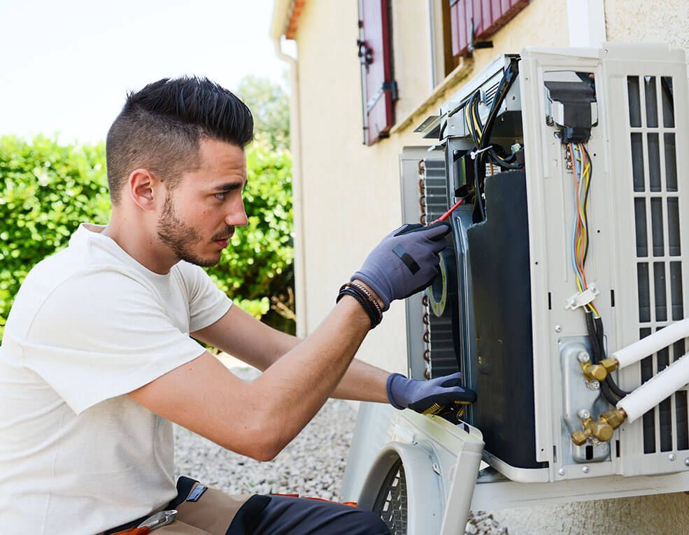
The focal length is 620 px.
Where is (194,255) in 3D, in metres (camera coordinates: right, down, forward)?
(-0.36, -0.03, 1.49)

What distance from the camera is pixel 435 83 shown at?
128 inches

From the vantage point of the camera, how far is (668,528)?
56.8 inches

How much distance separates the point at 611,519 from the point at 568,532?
256mm

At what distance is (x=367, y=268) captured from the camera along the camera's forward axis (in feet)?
4.36

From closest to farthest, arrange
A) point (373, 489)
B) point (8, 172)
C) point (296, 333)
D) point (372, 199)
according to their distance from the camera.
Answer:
1. point (373, 489)
2. point (372, 199)
3. point (8, 172)
4. point (296, 333)

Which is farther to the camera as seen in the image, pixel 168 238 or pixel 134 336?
pixel 168 238

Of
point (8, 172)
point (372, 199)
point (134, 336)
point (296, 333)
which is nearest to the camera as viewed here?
point (134, 336)

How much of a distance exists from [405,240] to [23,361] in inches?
33.2

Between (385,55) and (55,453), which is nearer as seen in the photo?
(55,453)

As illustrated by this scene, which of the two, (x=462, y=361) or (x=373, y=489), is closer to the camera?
(x=462, y=361)

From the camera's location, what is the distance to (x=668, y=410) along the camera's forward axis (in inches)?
42.9

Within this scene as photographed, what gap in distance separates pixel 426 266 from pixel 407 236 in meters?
0.08

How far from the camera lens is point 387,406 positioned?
1.82 m

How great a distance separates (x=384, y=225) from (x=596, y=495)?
292cm

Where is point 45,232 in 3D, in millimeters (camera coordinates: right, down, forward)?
(-3396, -397, 7055)

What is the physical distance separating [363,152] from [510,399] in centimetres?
356

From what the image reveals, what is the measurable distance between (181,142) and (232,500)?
3.05ft

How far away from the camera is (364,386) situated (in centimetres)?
165

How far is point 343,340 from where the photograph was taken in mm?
1266

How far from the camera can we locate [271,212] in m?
8.39

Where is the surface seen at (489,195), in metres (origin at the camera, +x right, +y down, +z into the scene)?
(0.26, -0.13, 1.11)

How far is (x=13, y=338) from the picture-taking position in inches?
52.1
